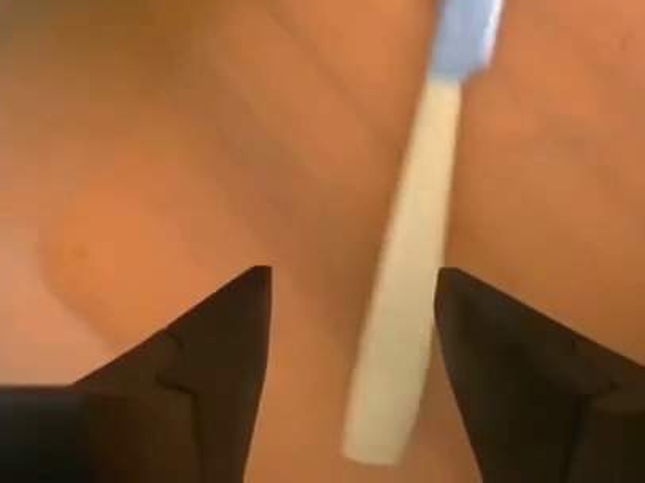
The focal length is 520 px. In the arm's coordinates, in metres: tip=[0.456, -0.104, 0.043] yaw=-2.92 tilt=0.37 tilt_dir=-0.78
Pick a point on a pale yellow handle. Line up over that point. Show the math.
Pale yellow handle: pixel (409, 293)
Spot straight below the gripper: (380, 257)
Error right in the image ≈ 0.009 m
Error up in the image ≈ -0.010 m
Image right, in the arm's axes = (cos(yaw), sin(yaw)) = (cos(-2.92), sin(-2.92)) = (-0.976, -0.220)
Image up, in the arm's axes = (-sin(yaw), cos(yaw)) = (0.220, -0.976)
Move = error right · image right + error up · image up = 0.009 · (-0.976, -0.220) + (-0.010) · (0.220, -0.976) = (-0.011, 0.008) m
New position = tip + move = (0.456, -0.104) + (-0.011, 0.008) = (0.445, -0.096) m
Distance to move = √((-0.011)² + 0.008²) = 0.014 m
Lined up to begin with (within 0.02 m)? 0.014 < 0.02, so yes
